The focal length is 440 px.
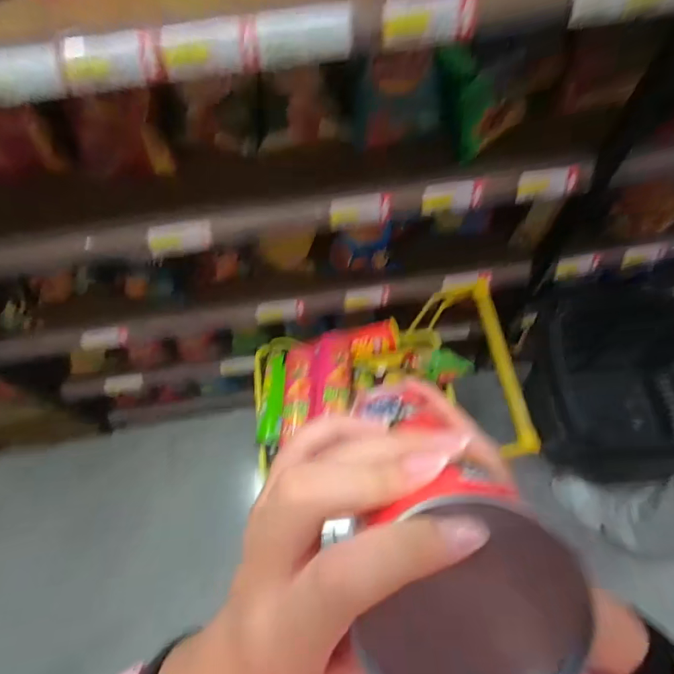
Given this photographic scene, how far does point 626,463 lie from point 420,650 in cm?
162.2

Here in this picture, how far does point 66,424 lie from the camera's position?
4.236ft

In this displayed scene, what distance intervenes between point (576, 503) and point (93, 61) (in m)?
1.389

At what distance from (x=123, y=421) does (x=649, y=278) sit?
156.1 cm

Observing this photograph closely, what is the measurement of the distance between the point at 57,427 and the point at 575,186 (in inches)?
56.47

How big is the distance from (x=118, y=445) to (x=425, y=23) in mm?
1395

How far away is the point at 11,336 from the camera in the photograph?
35.42 inches

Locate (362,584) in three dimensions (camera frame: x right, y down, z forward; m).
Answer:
(0.006, 0.061, 0.108)

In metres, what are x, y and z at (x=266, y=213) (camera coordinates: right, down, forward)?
(-0.135, -0.235, 0.840)

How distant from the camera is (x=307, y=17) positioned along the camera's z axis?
43.0 centimetres

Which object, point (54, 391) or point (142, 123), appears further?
point (54, 391)

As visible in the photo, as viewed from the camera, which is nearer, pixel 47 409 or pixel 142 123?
pixel 142 123

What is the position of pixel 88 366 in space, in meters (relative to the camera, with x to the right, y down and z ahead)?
(-0.636, 0.076, 1.125)

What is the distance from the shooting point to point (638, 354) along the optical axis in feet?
4.250

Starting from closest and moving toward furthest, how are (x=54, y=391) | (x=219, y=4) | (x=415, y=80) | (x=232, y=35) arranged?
(x=232, y=35), (x=219, y=4), (x=415, y=80), (x=54, y=391)

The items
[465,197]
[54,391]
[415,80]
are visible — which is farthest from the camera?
[54,391]

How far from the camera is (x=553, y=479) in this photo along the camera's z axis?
1240 millimetres

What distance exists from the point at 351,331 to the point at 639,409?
102.2 cm

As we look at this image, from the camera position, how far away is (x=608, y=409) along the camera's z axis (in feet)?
4.698

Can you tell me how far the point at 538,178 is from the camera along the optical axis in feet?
2.212

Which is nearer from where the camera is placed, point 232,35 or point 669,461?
point 232,35

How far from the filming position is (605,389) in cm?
141.5

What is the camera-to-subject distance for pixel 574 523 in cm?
122.3
